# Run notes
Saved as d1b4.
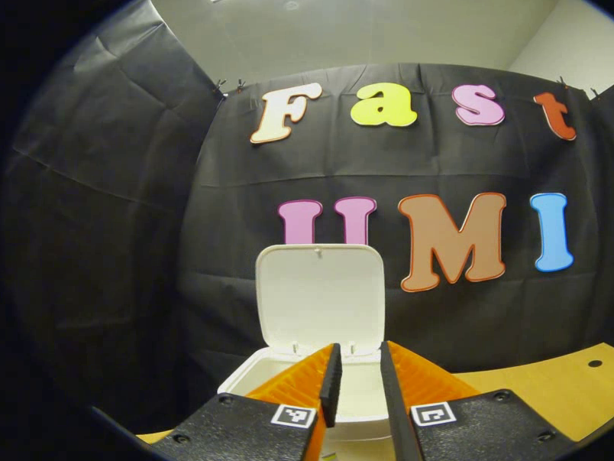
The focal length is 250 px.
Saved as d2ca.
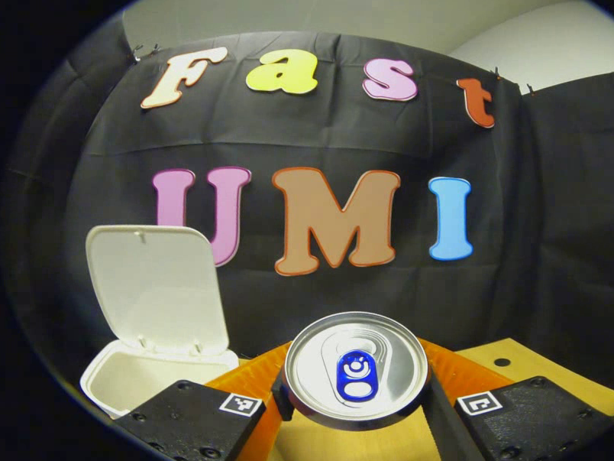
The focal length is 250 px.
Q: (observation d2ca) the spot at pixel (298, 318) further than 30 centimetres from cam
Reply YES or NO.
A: YES
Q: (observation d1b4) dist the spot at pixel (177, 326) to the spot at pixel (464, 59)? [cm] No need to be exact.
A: My estimate is 264 centimetres.
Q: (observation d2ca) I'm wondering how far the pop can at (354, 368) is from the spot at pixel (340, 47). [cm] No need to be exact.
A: Straight line: 101 centimetres.
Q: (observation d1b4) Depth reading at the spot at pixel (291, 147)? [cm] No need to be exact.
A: 83 centimetres, roughly.
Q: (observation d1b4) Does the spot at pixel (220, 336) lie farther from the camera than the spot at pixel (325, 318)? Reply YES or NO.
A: YES
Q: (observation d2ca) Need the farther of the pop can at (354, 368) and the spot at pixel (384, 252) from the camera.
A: The spot at pixel (384, 252).
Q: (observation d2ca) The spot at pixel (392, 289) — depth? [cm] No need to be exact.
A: The depth is 65 centimetres.
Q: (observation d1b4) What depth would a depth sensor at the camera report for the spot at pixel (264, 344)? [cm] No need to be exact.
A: It's roughly 77 centimetres from the lens.
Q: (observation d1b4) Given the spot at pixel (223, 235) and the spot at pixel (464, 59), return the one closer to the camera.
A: The nearer one is the spot at pixel (223, 235).
